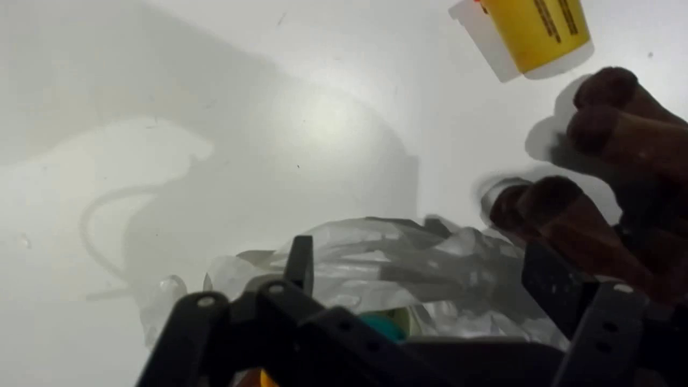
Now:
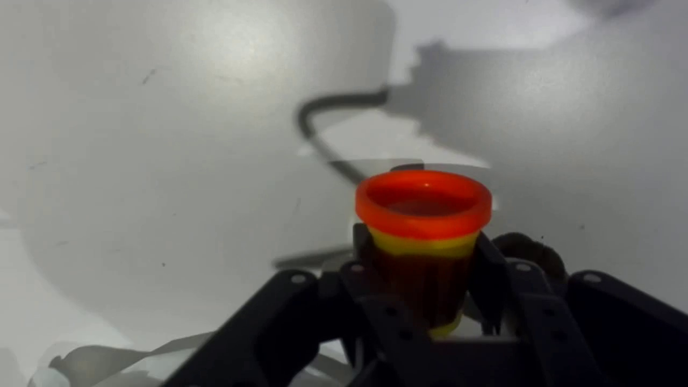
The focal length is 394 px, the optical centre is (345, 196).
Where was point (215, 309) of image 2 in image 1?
[346, 204]
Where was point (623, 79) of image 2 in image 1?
out of view
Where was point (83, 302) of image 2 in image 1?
[244, 216]
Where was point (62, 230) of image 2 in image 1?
[230, 155]
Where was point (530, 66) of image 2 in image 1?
out of view
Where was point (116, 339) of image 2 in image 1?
[269, 246]
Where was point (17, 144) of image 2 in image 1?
[202, 93]
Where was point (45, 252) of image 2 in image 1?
[218, 176]
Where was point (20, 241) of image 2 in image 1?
[202, 170]
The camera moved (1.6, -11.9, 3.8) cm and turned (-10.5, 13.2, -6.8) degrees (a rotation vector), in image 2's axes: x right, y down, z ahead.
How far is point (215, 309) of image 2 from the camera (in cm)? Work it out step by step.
Same point in image 1: (346, 204)
Lens distortion: small
Without the rotation = (346, 204) rotated by (10.5, -13.2, 6.8) degrees = (256, 125)
Disparity in y = 125 - 309 = -184 px
Pixels from centre = 125 - 196 = -71 px
Depth = (focal length * move down - pixels from centre * move ahead) / disparity = (394 * (-11.9) - (-71) * 3.8) / (-184) = (-4688.6 - (-269.8)) / (-184) = -4418.8 / (-184) = 24.0 cm
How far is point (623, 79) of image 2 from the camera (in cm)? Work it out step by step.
Same point in image 1: out of view, so can't triangulate
Depth by eye: about 18.0 cm
